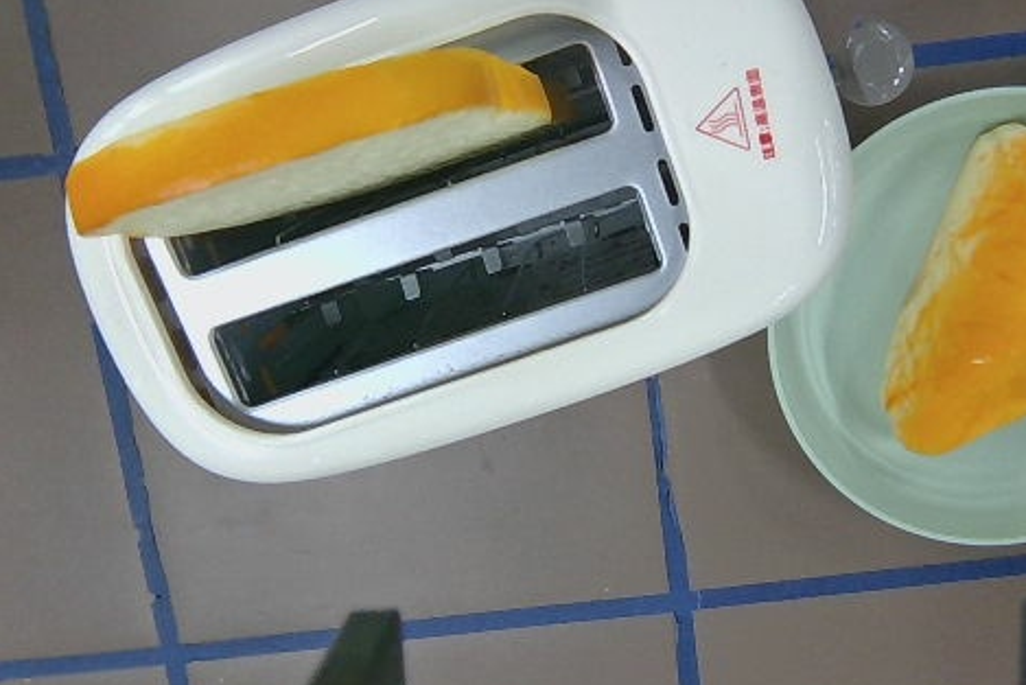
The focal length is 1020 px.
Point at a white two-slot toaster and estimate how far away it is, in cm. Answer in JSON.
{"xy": [429, 311], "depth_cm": 30.9}
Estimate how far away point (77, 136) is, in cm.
44.2
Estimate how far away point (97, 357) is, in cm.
46.4
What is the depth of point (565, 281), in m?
0.299
